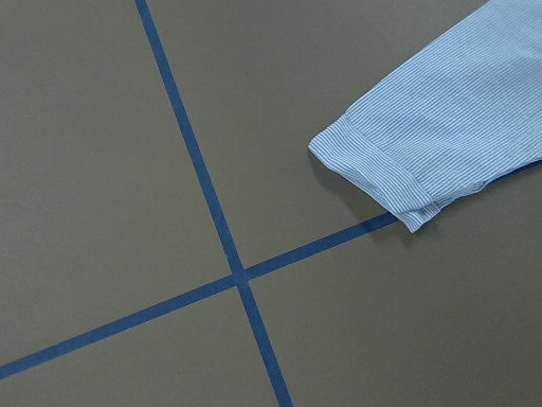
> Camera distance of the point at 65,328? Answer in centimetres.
40.8 centimetres
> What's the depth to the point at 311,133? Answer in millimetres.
432 millimetres
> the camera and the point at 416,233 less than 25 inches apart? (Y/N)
Y
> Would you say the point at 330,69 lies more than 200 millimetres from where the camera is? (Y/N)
Y
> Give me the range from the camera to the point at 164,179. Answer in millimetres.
432 millimetres
